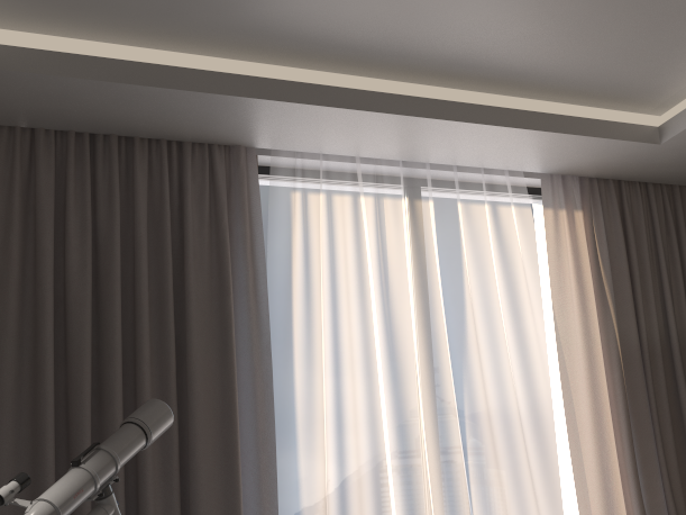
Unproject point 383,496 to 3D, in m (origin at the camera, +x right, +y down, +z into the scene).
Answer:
(0.17, 1.00, 4.20)

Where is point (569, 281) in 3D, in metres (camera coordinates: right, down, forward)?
(1.12, 0.12, 4.81)

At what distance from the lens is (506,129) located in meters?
4.23

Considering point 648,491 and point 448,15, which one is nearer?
point 448,15

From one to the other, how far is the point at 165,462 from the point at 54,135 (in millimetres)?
1335

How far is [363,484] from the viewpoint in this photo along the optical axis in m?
4.23

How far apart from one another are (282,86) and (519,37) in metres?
0.93

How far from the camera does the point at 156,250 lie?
4.09 metres

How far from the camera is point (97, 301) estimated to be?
398 cm

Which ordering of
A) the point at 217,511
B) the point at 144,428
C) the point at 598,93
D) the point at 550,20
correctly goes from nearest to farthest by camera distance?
the point at 144,428 < the point at 550,20 < the point at 217,511 < the point at 598,93

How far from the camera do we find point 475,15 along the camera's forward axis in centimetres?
354

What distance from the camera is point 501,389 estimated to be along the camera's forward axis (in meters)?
4.58

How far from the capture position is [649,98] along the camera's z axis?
4.42 meters

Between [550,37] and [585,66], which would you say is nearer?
[550,37]

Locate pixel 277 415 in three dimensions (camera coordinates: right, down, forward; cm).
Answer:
(-26, 64, 415)

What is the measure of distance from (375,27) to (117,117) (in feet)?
3.50

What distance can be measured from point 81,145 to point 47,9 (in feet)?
2.46

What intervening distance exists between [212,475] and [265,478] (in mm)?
224

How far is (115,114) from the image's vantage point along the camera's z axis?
390 centimetres

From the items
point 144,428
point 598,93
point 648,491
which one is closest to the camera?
point 144,428

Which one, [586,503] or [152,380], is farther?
[586,503]

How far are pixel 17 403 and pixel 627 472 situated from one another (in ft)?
8.81

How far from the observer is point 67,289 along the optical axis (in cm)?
390
